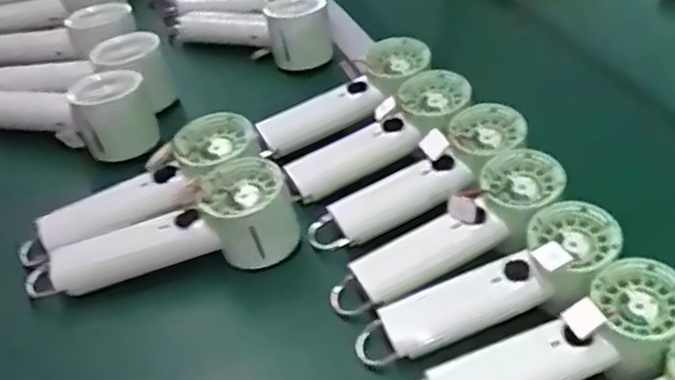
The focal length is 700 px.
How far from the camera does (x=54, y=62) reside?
0.742m

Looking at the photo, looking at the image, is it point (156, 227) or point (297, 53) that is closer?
point (156, 227)

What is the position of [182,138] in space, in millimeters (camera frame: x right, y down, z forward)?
(-126, -43, 601)

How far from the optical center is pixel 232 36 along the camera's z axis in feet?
2.642

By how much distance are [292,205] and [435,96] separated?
161 millimetres

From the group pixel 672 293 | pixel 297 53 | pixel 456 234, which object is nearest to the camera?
pixel 672 293

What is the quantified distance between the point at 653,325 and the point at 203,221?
1.078 feet

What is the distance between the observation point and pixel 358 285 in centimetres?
52.8

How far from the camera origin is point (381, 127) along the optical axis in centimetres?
62.2

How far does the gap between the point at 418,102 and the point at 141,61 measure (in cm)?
26.9

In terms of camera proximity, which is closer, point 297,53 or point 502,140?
point 502,140

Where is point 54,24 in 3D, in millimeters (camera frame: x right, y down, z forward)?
(-302, -179, 794)

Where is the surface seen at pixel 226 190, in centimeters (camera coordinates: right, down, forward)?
(-8.4, 0.0, 55.5)

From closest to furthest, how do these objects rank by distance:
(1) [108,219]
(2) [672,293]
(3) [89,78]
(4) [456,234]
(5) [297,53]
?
(2) [672,293], (4) [456,234], (1) [108,219], (3) [89,78], (5) [297,53]

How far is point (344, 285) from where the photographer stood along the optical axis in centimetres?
53.1

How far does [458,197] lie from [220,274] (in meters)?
0.193

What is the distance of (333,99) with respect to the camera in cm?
66.6

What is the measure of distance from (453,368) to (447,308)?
0.045 m

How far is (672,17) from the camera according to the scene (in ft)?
2.861

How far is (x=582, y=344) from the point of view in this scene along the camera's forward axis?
435 millimetres

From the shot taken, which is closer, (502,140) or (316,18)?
(502,140)

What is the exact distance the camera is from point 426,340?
1.575ft

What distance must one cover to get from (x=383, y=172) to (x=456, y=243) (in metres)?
0.104
